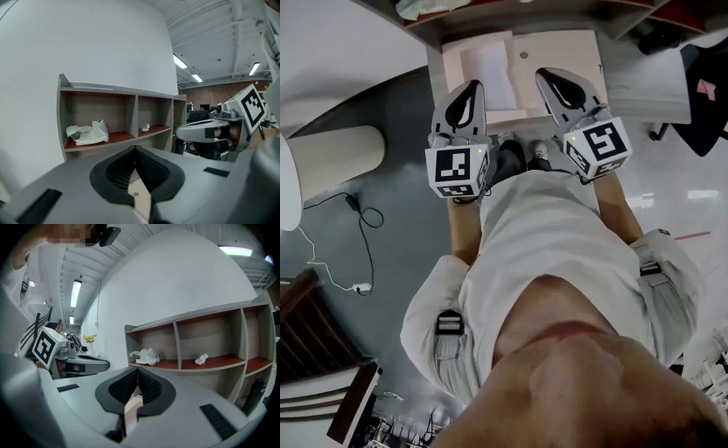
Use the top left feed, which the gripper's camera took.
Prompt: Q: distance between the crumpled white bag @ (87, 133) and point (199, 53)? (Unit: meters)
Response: That's roughly 3.360 meters.

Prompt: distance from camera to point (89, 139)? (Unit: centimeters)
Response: 25.3 centimeters, roughly.

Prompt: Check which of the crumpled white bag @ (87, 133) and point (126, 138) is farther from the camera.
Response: It would be point (126, 138).

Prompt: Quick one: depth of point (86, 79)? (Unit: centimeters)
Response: 33.3 centimeters from the camera.

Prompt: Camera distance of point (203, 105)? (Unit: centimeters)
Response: Its depth is about 415.5 centimeters.

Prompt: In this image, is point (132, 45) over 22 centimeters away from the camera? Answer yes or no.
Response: yes

